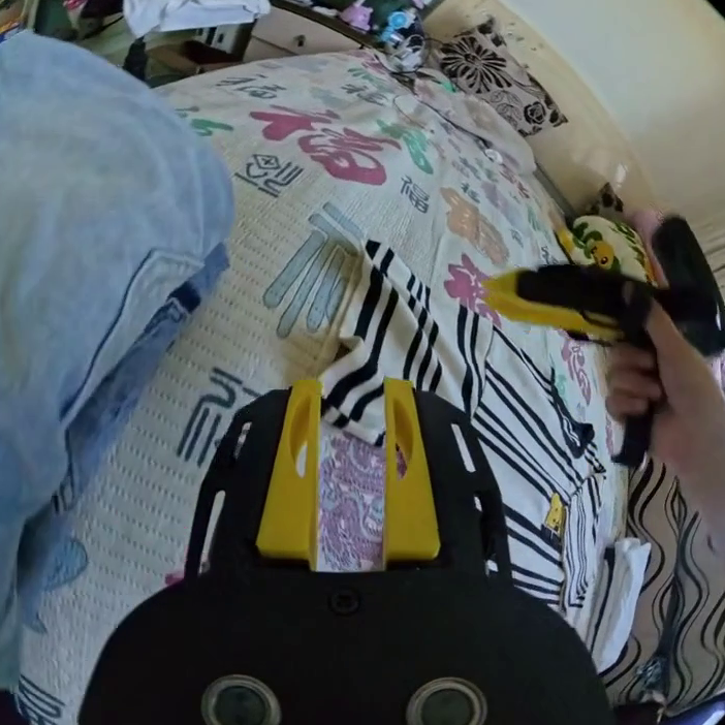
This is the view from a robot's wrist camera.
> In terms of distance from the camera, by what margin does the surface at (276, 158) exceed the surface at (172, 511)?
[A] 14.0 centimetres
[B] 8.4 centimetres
[A]
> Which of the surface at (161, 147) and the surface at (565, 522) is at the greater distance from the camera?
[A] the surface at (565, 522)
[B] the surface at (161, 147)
[A]
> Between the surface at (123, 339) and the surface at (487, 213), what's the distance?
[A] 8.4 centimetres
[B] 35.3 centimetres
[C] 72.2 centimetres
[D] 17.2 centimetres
[C]
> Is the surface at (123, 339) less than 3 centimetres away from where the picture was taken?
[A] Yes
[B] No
[B]
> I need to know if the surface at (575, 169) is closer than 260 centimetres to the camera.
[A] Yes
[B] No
[A]
